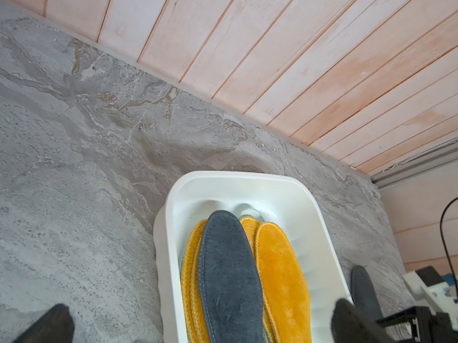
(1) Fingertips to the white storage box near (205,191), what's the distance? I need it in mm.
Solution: roughly 223 mm
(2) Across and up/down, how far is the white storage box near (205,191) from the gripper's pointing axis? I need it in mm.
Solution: right 3 mm, down 82 mm
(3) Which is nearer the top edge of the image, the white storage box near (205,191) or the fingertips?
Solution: the white storage box near (205,191)
